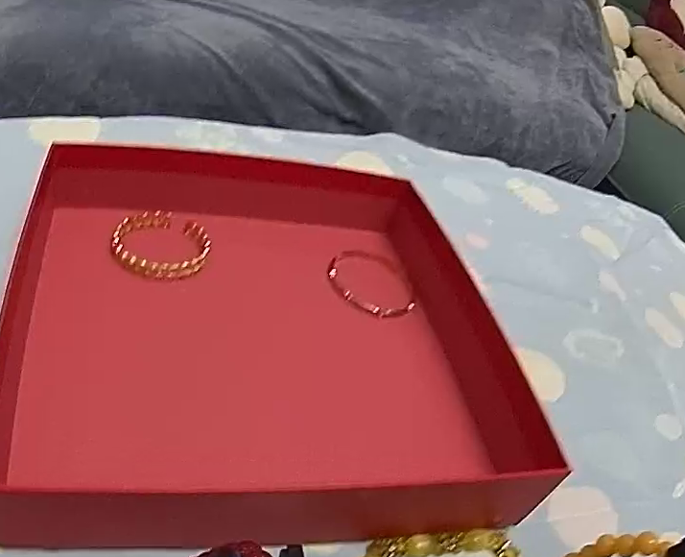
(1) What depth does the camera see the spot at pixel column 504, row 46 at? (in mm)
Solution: About 1258mm.
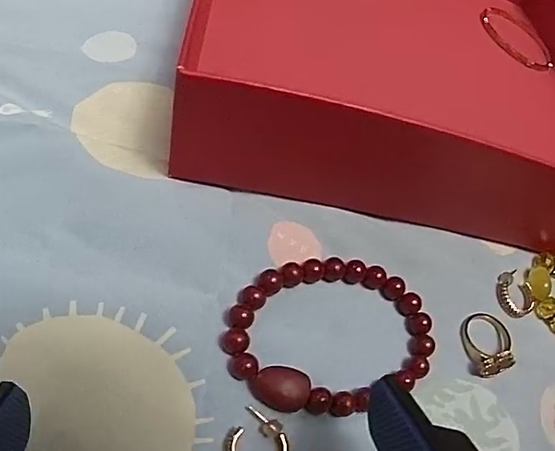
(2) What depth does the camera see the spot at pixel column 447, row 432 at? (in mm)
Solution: About 92mm.
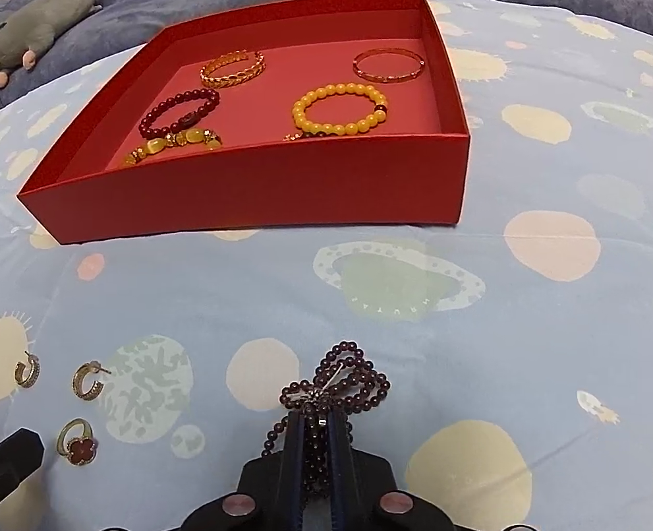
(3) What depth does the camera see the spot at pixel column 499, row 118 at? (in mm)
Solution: About 236mm.
